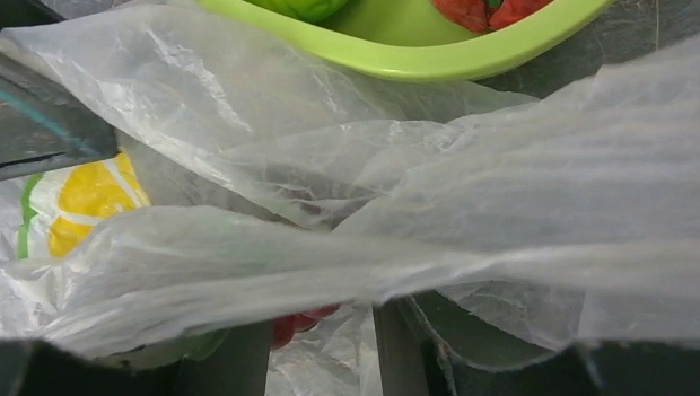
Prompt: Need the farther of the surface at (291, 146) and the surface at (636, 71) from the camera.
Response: The surface at (636, 71)

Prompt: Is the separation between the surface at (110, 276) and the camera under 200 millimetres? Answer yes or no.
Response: Yes

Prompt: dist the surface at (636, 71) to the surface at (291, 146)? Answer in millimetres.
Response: Approximately 136 millimetres

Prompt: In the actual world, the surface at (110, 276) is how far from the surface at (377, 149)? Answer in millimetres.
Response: Approximately 82 millimetres

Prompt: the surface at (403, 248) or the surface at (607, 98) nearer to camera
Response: The surface at (403, 248)

